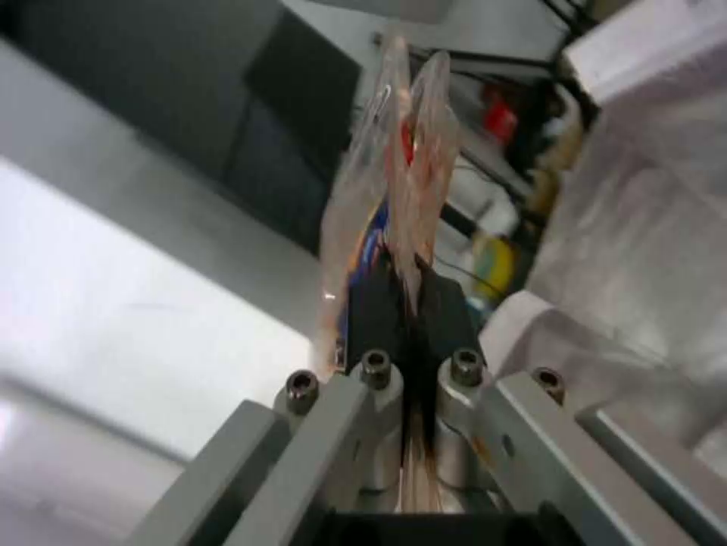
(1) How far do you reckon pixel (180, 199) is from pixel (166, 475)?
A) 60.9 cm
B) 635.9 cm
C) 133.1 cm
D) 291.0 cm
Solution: A) 60.9 cm
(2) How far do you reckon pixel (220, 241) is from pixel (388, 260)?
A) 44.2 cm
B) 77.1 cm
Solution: B) 77.1 cm
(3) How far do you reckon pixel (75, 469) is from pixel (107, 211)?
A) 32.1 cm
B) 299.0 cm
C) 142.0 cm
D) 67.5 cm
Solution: D) 67.5 cm
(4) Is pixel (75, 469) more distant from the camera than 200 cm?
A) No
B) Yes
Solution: A) No
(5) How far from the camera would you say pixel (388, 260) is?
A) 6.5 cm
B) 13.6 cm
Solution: B) 13.6 cm
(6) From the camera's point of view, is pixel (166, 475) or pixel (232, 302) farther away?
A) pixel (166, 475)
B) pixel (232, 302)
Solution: A) pixel (166, 475)
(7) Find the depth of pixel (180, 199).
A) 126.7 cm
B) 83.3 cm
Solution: B) 83.3 cm
